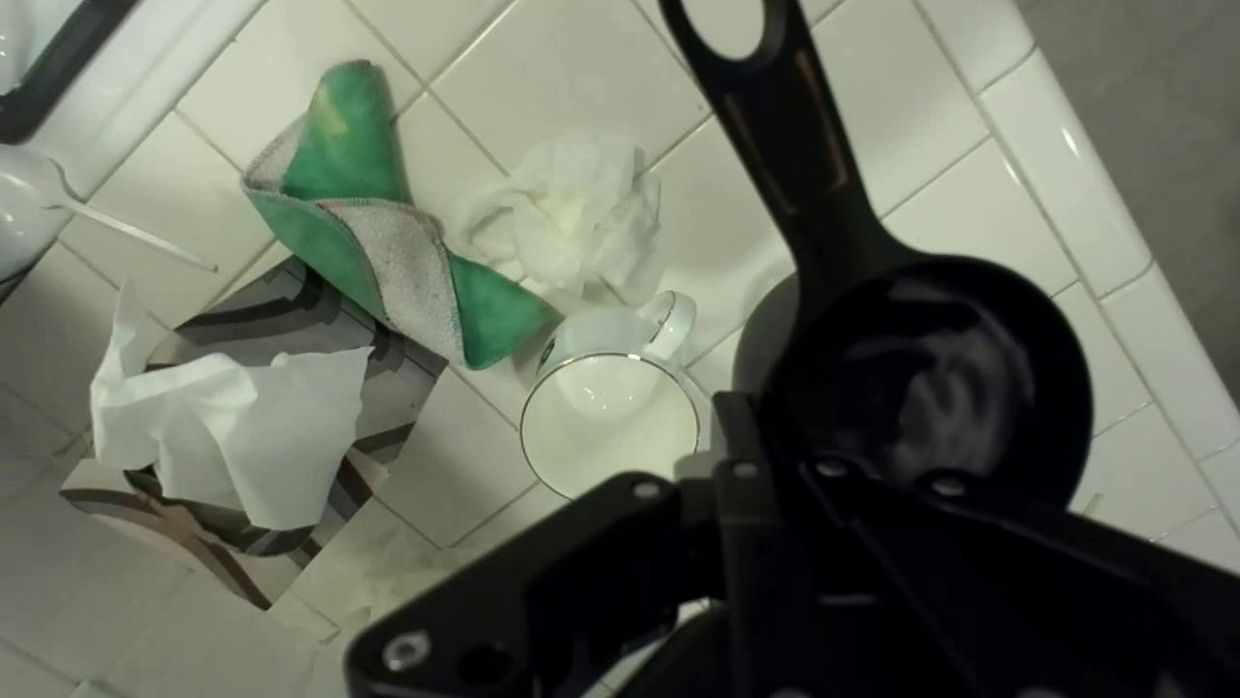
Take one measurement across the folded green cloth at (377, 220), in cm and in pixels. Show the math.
Actual span ≈ 17.4 cm
Edge pixels: (301, 116), (486, 369)
Apparent span = √((486 - 301)² + (369 - 116)²) = 313 px
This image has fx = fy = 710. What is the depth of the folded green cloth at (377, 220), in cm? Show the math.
Depth = focal length × actual span / apparent span = 710 × 17.4 / 313 = 39.5 cm
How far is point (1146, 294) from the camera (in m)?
0.44
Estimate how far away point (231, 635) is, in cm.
51.3
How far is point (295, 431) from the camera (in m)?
0.28
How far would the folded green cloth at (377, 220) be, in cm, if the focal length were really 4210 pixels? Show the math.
Depth = focal length × actual span / apparent span = 4210 × 17.4 / 313 = 234.0 cm
